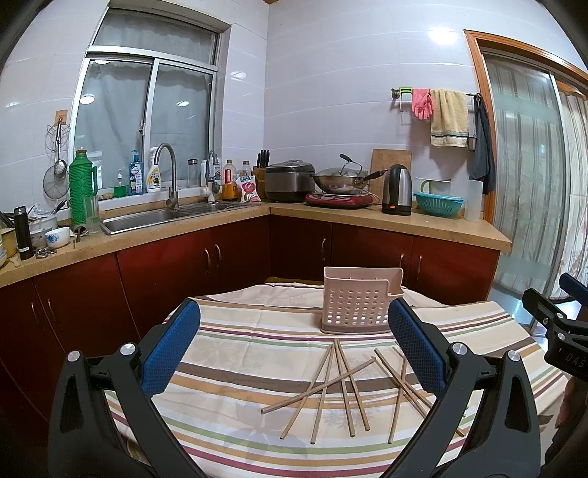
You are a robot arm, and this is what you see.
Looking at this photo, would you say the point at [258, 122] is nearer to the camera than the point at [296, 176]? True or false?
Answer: False
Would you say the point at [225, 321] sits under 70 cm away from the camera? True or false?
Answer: True
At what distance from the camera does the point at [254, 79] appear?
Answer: 157 cm
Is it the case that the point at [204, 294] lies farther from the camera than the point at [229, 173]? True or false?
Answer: False
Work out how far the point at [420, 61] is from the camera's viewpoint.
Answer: 95 cm
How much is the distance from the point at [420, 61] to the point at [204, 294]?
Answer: 181 cm
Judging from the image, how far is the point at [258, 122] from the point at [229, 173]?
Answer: 68 cm
